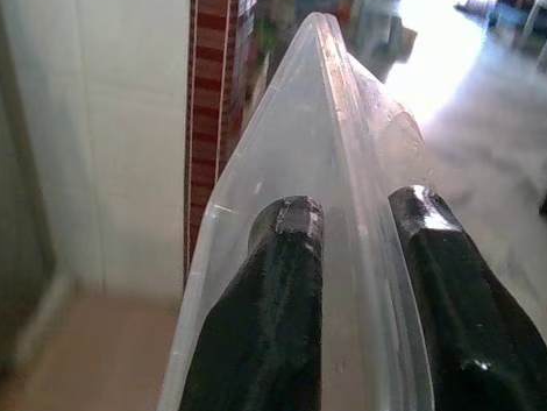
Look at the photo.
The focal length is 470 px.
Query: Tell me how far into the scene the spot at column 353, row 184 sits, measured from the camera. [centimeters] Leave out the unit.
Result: 9.2
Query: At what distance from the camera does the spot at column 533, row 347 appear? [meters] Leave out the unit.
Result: 0.059
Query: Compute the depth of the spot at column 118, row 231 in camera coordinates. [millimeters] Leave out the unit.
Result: 921
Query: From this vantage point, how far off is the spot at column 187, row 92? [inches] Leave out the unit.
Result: 28.6
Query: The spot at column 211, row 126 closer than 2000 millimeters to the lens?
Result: yes
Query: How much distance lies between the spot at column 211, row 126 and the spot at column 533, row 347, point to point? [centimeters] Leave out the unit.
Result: 72.2
